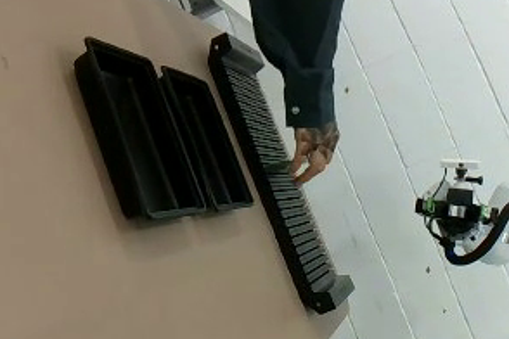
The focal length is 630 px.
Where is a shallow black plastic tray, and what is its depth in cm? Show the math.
Location: (201, 127)
Endpoints: (179, 71), (233, 208)
Apparent size = sqrt((233 - 179)**2 + (208 - 71)**2) = 147 px
Actual size ~ 18.9 cm
Distance from the camera = focal length * actual size / apparent size = 630 * 18.9 / 147 = 81.0 cm
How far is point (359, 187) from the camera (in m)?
2.152
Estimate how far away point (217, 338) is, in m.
0.650
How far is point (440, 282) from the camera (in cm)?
209.6
